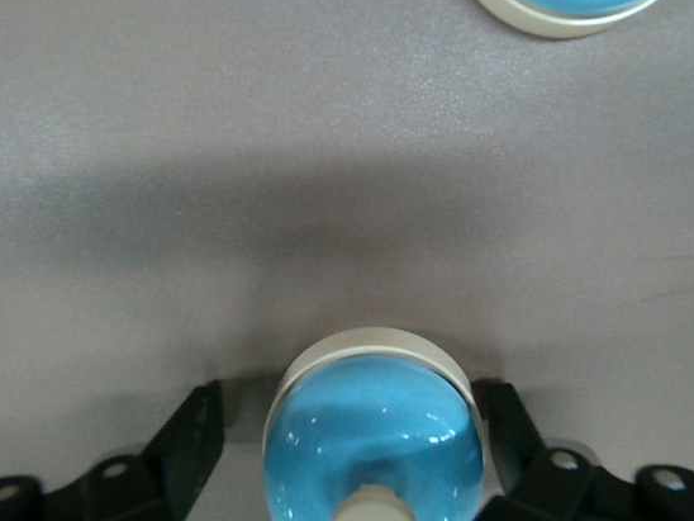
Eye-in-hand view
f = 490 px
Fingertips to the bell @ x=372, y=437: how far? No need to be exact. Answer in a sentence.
The bell @ x=372, y=437 lies roughly 0.05 meters from the fingertips.
